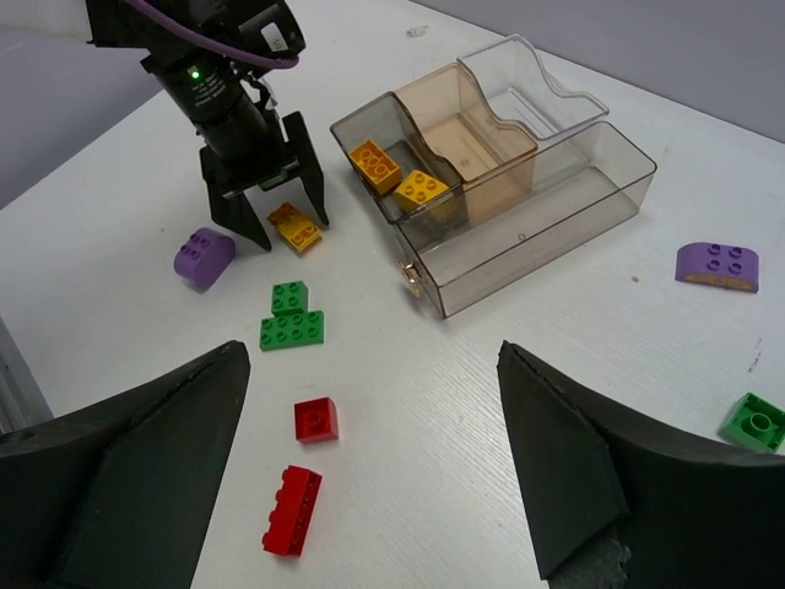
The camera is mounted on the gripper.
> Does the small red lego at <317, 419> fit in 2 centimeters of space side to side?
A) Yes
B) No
B
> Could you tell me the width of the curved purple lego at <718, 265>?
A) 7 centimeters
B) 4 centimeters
B
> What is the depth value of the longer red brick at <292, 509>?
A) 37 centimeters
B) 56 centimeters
A
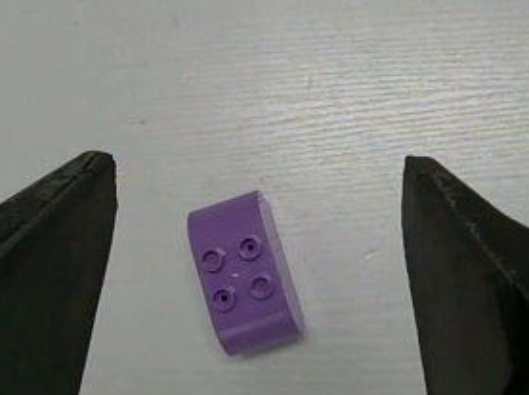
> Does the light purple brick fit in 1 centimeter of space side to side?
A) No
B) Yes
A
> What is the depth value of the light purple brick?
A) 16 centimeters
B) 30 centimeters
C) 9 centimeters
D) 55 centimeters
B
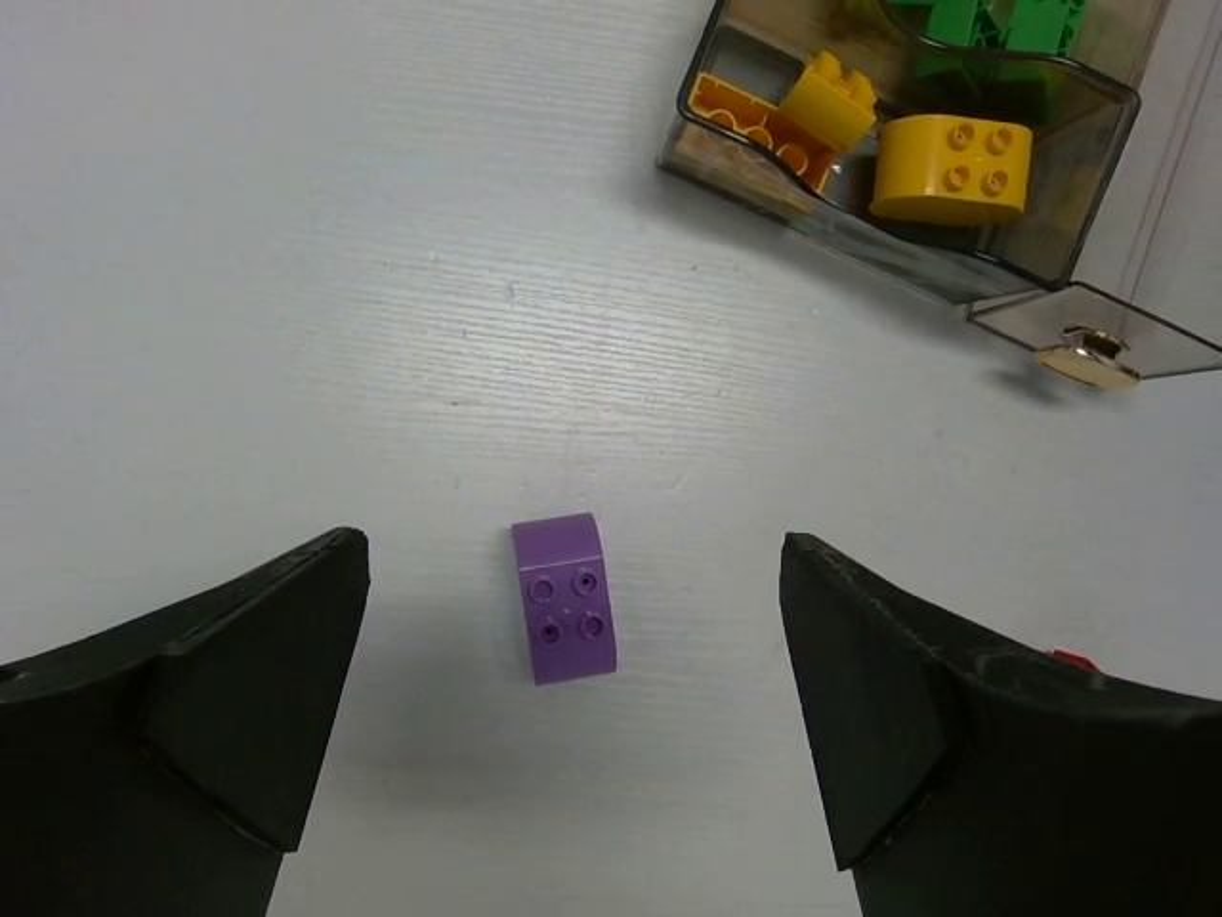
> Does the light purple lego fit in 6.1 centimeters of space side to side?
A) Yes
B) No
A
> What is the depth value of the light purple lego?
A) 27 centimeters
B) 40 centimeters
A
